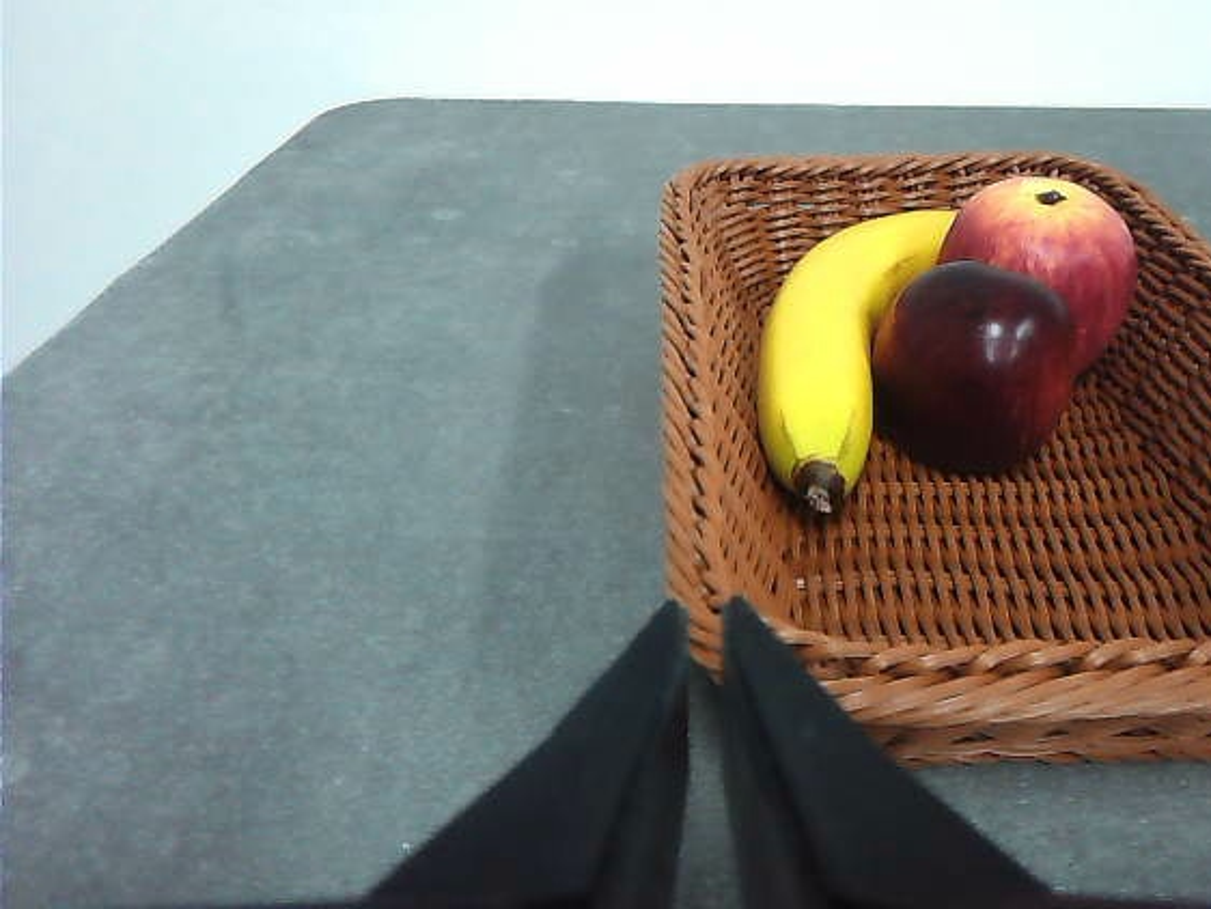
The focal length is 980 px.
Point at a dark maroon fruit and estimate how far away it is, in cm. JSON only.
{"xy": [975, 360], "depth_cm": 29.5}
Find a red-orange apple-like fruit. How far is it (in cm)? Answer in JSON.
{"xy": [1056, 248], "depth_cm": 33.1}
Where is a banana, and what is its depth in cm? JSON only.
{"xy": [830, 352], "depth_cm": 31.5}
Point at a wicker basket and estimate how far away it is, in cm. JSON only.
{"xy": [1013, 662], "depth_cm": 19.1}
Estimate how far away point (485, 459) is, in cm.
34.8
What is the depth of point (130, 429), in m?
0.36
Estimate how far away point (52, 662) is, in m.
0.27
